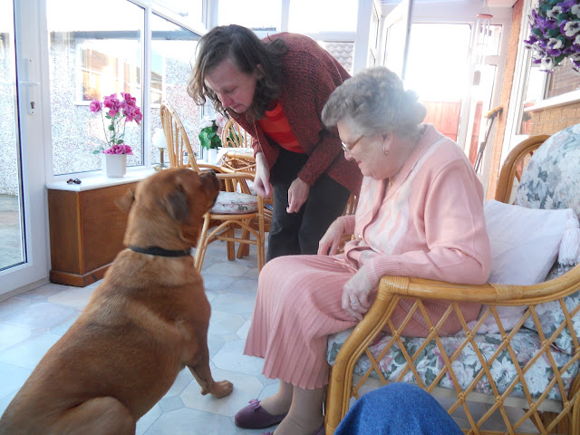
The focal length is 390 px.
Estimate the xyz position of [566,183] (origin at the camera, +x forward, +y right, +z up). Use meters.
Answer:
(1.18, 0.83, 0.10)

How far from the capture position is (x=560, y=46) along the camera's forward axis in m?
1.40

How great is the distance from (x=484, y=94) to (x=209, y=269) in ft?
16.8

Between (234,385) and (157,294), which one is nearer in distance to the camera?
(157,294)

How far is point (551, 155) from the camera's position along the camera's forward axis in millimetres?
1281

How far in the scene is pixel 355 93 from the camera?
1055 millimetres

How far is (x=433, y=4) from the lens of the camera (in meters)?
5.55

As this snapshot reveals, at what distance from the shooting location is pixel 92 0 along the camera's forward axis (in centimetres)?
296

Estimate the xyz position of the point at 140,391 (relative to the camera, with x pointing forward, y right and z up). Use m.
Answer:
(1.07, -0.41, -0.47)

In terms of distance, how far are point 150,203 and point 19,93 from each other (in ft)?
5.50

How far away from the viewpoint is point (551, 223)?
110 cm

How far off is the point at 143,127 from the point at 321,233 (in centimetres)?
261

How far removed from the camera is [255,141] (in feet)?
5.79

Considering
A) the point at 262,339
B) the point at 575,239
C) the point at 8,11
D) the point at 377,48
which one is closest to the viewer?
the point at 575,239

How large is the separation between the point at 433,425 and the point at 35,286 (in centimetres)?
268

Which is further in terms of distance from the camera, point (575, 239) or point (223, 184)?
point (223, 184)

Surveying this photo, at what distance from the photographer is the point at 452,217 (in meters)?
0.94

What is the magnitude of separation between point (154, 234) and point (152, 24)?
3134mm

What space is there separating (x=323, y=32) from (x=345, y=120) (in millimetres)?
4084

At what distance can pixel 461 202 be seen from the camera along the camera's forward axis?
946mm

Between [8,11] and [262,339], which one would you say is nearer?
[262,339]

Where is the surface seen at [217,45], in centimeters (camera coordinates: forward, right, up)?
(133, -25, 58)

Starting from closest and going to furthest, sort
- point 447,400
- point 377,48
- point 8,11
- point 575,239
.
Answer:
point 575,239 < point 447,400 < point 8,11 < point 377,48
